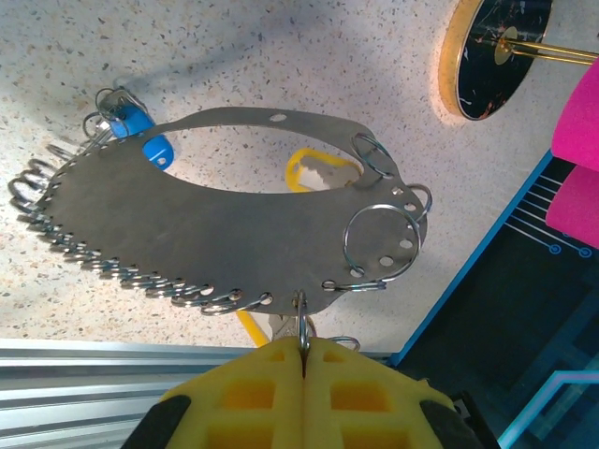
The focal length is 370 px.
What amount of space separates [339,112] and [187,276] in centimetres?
23.5

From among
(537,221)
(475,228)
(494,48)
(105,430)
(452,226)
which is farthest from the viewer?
(537,221)

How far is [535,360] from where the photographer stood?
615 mm

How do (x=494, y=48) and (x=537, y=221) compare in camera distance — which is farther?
(x=537, y=221)

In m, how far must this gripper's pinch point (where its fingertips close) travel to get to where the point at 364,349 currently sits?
0.536

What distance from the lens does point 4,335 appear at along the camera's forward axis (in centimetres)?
23.5

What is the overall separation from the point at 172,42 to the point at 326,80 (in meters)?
0.121

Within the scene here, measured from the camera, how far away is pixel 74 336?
0.266 m

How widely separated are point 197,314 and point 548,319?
0.602 m

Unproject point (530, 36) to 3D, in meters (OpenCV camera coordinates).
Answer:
(0.246, -0.200, 0.384)

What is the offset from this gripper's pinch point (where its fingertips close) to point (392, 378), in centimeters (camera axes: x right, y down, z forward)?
(1.7, -0.5, -2.3)

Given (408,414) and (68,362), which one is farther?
(68,362)

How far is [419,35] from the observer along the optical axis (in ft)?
1.045

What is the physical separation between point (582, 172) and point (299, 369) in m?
0.327

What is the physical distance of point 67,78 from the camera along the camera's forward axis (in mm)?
188

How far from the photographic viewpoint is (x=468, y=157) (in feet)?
1.573

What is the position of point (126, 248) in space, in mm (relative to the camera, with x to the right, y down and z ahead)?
(-58, 8, 123)

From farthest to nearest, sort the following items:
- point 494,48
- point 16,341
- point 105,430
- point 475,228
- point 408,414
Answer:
1. point 475,228
2. point 494,48
3. point 105,430
4. point 16,341
5. point 408,414

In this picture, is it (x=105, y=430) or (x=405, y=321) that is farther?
(x=405, y=321)

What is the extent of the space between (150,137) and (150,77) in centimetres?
3.7

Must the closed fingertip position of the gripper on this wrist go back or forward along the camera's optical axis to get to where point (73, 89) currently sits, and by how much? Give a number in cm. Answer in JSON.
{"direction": "forward", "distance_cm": 9.8}

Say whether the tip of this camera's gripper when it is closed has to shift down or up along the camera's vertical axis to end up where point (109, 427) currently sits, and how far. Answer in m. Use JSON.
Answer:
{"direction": "down", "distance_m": 0.154}

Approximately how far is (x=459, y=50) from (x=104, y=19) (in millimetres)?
292

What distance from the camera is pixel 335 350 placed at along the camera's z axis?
8.1cm

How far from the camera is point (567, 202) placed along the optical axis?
0.303 m

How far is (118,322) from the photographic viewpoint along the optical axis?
0.924 feet

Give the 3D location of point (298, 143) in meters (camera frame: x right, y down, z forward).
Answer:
(-0.001, -0.066, 0.299)
